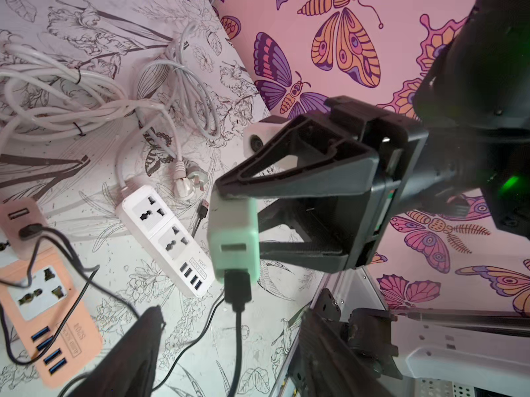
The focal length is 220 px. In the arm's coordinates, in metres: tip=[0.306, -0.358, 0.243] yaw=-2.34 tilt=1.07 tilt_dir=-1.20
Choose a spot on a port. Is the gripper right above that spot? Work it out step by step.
Port: at (43, 331)
Spot straight below the gripper: (112, 314)
Error right in the picture ≈ -0.061 m
Error up in the picture ≈ -0.013 m
Picture right, in the arm's axes = (cos(yaw), sin(yaw)) = (cos(-2.34), sin(-2.34)) = (-0.696, -0.718)
Picture up, in the arm's axes = (-sin(yaw), cos(yaw)) = (0.718, -0.696)
Move = error right × picture right + error up × picture up = -0.061 × (-0.696, -0.718) + (-0.013) × (0.718, -0.696) = (0.033, 0.053) m
Goal = tip + move = (0.306, -0.358) + (0.033, 0.053) = (0.339, -0.305) m
Distance to move = √(0.033² + 0.053²) = 0.062 m
Lined up (within 0.02 m)? 0.062 ≥ 0.02, so no
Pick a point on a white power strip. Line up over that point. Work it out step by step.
White power strip: at (144, 214)
Spot straight below the gripper: (112, 314)
Error right in the picture ≈ 0.008 m
Error up in the picture ≈ 0.108 m
Picture right, in the arm's axes = (cos(yaw), sin(yaw)) = (cos(-2.34), sin(-2.34)) = (-0.696, -0.718)
Picture up, in the arm's axes = (-sin(yaw), cos(yaw)) = (0.718, -0.696)
Move = error right × picture right + error up × picture up = 0.008 × (-0.696, -0.718) + 0.108 × (0.718, -0.696) = (0.072, -0.081) m
Goal = tip + move = (0.306, -0.358) + (0.072, -0.081) = (0.378, -0.439) m
Distance to move = √(0.072² + (-0.081)²) = 0.108 m
Lined up to begin with (within 0.02 m)? 0.108 ≥ 0.02, so no
